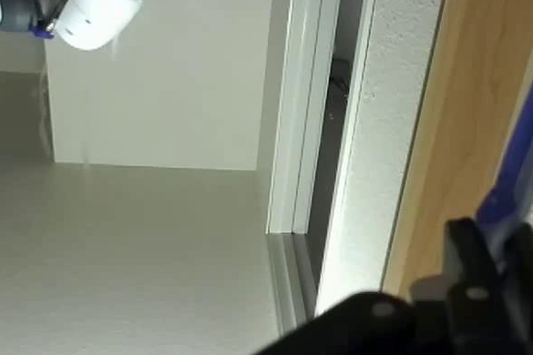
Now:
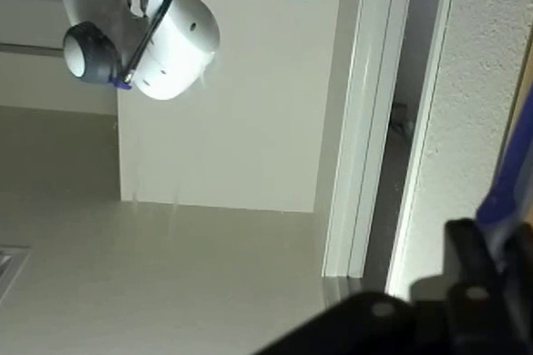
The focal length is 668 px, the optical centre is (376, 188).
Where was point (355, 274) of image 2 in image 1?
[300, 230]
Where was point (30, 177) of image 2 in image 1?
out of view
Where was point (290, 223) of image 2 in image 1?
[232, 182]
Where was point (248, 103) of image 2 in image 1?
[183, 58]
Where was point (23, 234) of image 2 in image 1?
out of view
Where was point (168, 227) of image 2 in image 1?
[104, 188]
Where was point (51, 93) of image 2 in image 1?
out of view
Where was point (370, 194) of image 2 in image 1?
[312, 148]
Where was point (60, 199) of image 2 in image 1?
out of view
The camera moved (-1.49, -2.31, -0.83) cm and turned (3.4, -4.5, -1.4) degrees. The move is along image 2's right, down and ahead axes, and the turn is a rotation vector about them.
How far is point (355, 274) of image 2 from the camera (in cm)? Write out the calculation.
Same point in image 1: (300, 230)
Lens distortion: small
With the camera's turn undone = (300, 230) rotated by (-3.4, 4.5, 1.4) degrees = (351, 268)
Shift in y = 268 - 274 = -6 px, too small to triangulate
Estimated depth: about 241.5 cm
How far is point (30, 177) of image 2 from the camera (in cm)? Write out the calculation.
Same point in image 1: out of view, so can't triangulate
Estimated depth: about 310.9 cm
